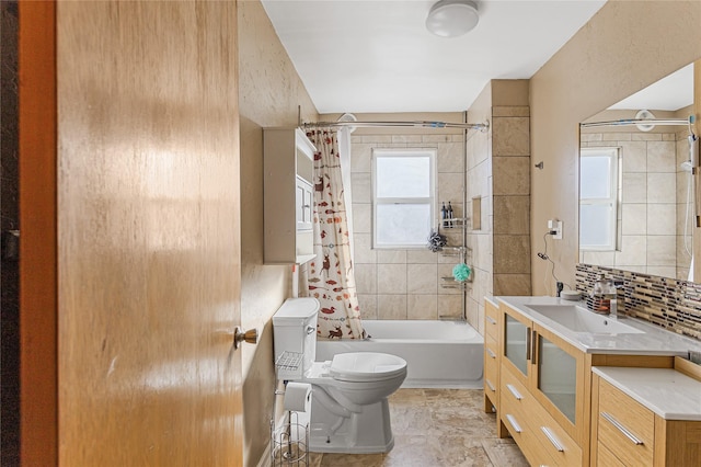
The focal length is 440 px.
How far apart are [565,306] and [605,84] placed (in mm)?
1192

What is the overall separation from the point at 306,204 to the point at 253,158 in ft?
2.14

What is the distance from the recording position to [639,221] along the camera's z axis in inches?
79.0

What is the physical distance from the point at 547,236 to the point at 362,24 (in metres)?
1.87

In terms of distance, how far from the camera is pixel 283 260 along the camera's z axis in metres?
2.36

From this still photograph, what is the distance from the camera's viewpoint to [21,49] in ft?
1.44

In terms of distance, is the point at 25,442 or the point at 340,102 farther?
the point at 340,102

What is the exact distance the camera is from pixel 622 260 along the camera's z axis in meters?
2.14

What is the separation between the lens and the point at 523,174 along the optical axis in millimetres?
3391

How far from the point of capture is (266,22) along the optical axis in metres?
2.37

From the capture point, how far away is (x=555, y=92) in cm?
292

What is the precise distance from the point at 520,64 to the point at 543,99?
0.30 metres

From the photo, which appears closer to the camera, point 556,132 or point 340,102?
point 556,132

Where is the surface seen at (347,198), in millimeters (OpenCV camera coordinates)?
(-23, -293, 3754)

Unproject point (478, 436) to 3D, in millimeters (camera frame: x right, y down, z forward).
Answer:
(784, 1249, 2715)

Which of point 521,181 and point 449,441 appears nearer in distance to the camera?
point 449,441

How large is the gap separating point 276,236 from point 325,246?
1.25 m

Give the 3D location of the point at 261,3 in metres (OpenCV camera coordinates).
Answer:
(-0.45, -1.17, 2.24)

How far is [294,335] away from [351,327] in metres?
1.27

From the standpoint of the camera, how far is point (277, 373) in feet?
8.02

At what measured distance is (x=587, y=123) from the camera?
246cm

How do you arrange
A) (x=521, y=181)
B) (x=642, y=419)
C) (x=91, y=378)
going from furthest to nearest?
(x=521, y=181) → (x=642, y=419) → (x=91, y=378)

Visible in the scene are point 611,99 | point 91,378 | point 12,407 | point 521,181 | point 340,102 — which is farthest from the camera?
point 340,102
